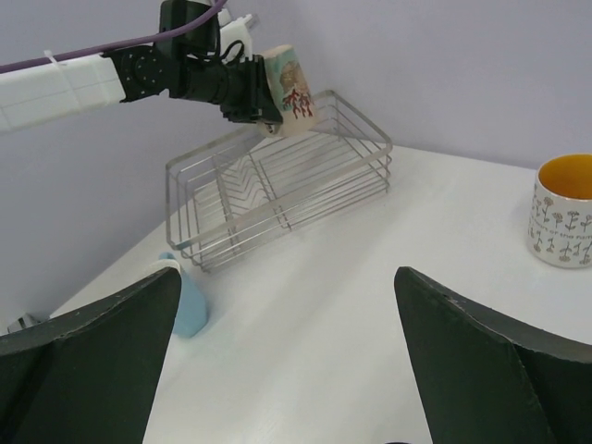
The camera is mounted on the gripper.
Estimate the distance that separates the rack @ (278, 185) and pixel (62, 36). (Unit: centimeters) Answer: 48.7 cm
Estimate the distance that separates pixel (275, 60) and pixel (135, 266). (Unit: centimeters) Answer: 48.9 cm
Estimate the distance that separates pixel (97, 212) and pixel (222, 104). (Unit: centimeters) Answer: 42.6 cm
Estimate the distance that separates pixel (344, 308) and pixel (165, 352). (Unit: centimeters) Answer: 41.0 cm
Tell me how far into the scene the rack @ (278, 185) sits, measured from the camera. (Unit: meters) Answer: 0.794 m
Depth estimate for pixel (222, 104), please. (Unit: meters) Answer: 0.549 m
